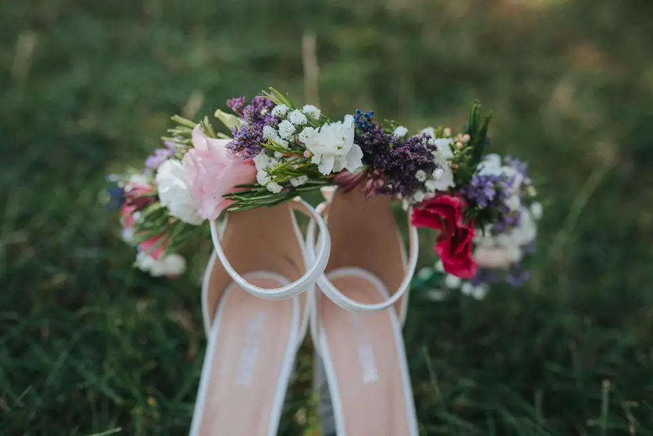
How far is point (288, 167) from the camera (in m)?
0.537
